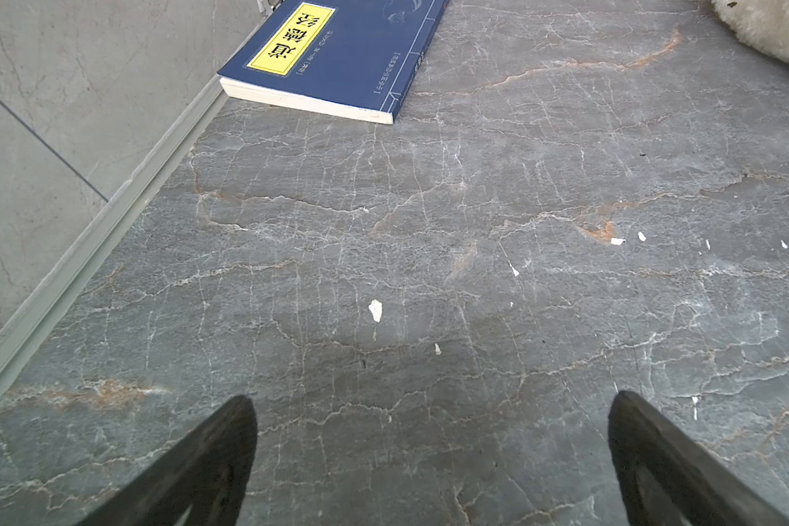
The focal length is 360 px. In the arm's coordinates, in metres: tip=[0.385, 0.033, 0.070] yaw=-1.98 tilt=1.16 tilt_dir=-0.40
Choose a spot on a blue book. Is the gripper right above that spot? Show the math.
Blue book: pixel (342, 37)
Going straight down, the gripper lands at: (432, 458)
Error right in the image ~ -0.070 m
Error up in the image ~ 0.266 m
Image right, in the arm's axes = (cos(yaw), sin(yaw)) = (cos(-1.98), sin(-1.98)) = (-0.398, -0.917)
Image up, in the arm's axes = (-sin(yaw), cos(yaw)) = (0.917, -0.398)
Move = error right * image right + error up * image up = -0.070 * (-0.398, -0.917) + 0.266 * (0.917, -0.398) = (0.272, -0.042) m
Target = tip + move = (0.385, 0.033) + (0.272, -0.042) = (0.657, -0.009) m
Length of the move = sqrt(0.272**2 + (-0.042)**2) = 0.275 m
Lined up (within 0.02 m)? 0.275 >= 0.02, so no
